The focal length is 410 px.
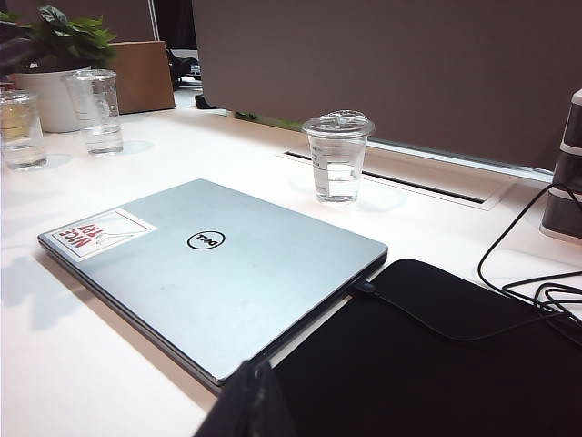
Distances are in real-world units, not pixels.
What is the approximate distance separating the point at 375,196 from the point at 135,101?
0.804 m

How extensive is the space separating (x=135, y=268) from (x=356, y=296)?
214mm

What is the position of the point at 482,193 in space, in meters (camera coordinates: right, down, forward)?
(0.265, -0.034, 0.591)

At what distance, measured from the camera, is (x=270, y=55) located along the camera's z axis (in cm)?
89.1

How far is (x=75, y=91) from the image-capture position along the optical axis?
2.457ft

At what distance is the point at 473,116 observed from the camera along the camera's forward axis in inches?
25.70

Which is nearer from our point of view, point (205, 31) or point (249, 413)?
point (249, 413)

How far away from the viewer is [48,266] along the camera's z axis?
1.454 ft

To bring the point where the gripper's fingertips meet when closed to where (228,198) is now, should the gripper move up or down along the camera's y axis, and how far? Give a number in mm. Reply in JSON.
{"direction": "up", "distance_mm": 63}

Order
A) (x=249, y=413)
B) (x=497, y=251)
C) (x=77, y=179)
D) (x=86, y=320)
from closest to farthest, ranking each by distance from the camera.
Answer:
(x=249, y=413), (x=86, y=320), (x=497, y=251), (x=77, y=179)

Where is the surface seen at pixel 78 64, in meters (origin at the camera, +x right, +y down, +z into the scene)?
(-0.502, -0.353, 0.960)

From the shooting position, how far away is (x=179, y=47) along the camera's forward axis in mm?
1659

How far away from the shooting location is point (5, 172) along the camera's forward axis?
2.369 feet

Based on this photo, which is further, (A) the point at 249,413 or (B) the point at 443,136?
(B) the point at 443,136

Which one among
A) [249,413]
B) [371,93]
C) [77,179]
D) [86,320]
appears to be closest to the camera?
[249,413]

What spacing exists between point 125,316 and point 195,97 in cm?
92.3

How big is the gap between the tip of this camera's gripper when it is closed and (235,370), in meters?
0.204

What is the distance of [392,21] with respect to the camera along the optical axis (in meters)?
0.681

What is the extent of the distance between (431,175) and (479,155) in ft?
0.290

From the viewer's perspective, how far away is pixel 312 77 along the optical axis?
2.747 ft

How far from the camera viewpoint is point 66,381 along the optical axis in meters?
0.302

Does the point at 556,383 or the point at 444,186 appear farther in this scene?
the point at 444,186

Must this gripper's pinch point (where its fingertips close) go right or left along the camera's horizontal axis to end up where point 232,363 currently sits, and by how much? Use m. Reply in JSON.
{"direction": "left", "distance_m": 0.036}

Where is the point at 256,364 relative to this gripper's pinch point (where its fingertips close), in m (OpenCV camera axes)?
(-0.020, 0.069, 0.204)

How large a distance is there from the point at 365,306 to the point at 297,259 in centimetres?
8.5

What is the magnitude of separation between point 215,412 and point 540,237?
49.6cm

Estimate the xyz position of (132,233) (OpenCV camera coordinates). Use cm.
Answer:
(-18.4, 1.8, 46.5)
